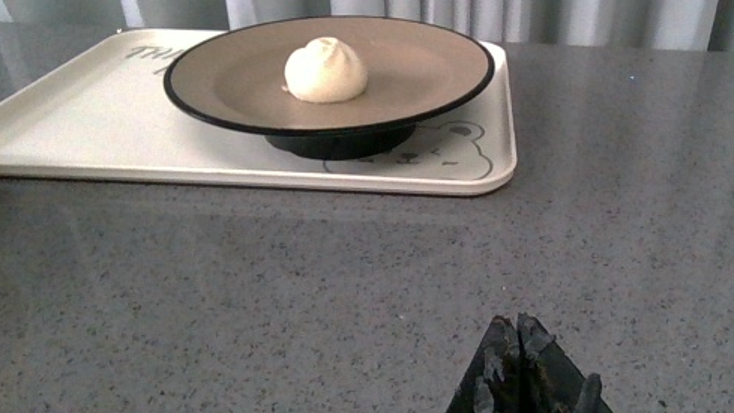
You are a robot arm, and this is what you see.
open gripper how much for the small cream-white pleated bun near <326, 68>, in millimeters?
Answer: I'd put it at 59 millimeters.
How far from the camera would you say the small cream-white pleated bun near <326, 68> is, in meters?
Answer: Its depth is about 0.418 meters.
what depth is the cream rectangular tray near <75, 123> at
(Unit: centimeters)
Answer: 45.6 centimeters from the camera.
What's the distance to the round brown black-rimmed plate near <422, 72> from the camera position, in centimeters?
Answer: I'd estimate 47.5 centimeters.
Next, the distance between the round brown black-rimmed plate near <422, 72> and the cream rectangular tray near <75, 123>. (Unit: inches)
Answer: approx 10.6 inches
